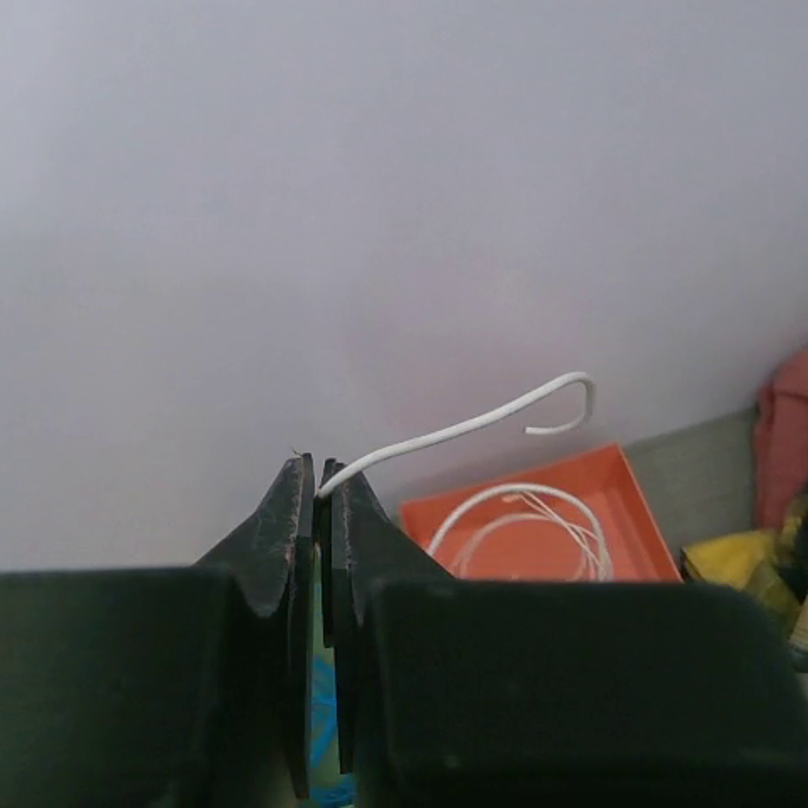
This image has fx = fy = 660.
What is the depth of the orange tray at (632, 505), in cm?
50.9
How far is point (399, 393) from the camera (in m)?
0.486
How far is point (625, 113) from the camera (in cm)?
34.7
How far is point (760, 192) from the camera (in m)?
0.399
